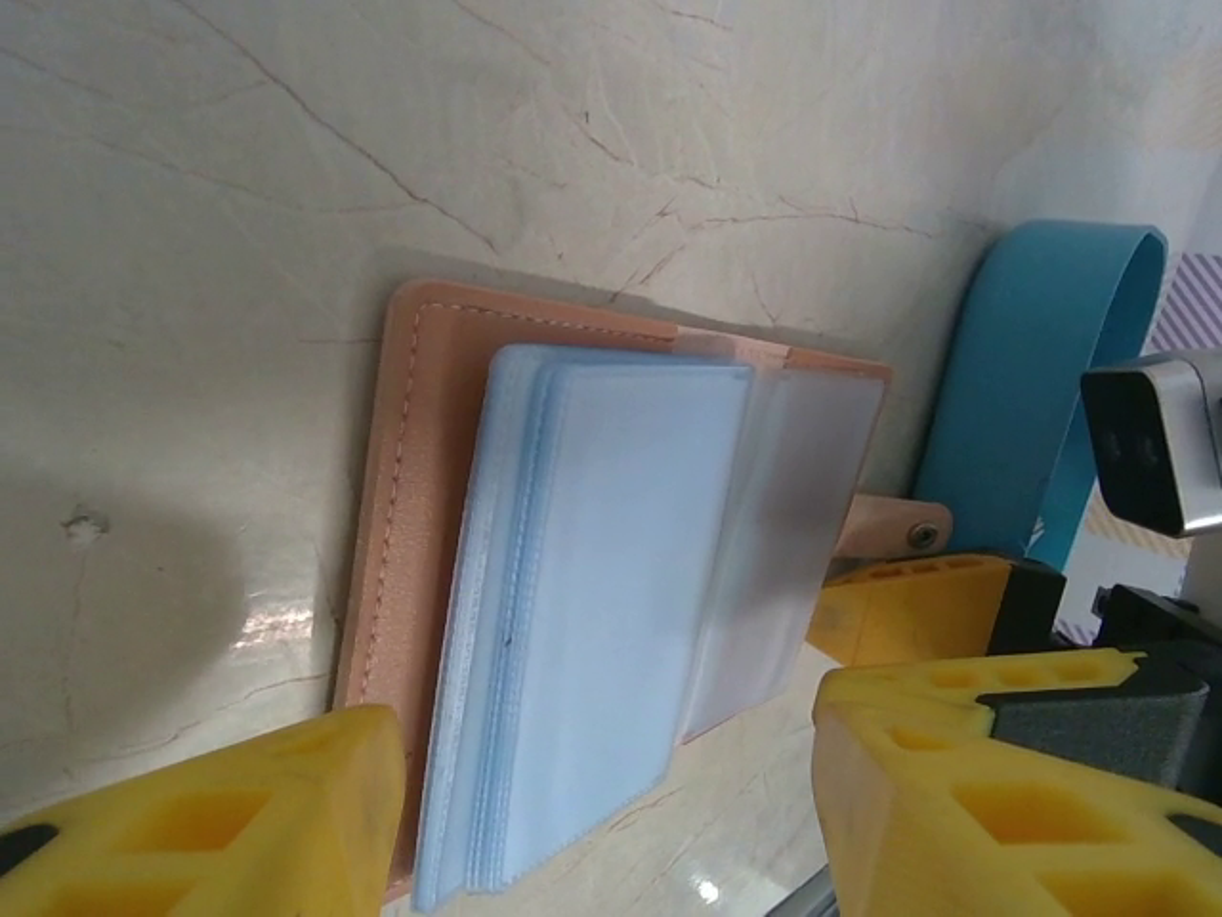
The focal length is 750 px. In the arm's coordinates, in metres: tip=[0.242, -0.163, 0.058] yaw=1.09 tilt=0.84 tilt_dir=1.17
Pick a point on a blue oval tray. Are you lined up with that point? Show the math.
Blue oval tray: pixel (1032, 371)
Where the gripper would land if it went straight down: (449, 643)
Error right in the picture ≈ 0.210 m
Error up in the picture ≈ 0.001 m
Picture right, in the arm's axes = (cos(yaw), sin(yaw)) = (cos(1.09), sin(1.09)) = (0.462, 0.887)
Picture up, in the arm's axes = (-sin(yaw), cos(yaw)) = (-0.887, 0.462)
Move = error right * picture right + error up * picture up = 0.210 * (0.462, 0.887) + 0.001 * (-0.887, 0.462) = (0.096, 0.187) m
Target = tip + move = (0.242, -0.163) + (0.096, 0.187) = (0.338, 0.024) m
Distance to move = sqrt(0.096^2 + 0.187^2) = 0.210 m
Lined up (within 0.02 m)? 0.210 >= 0.02, so no
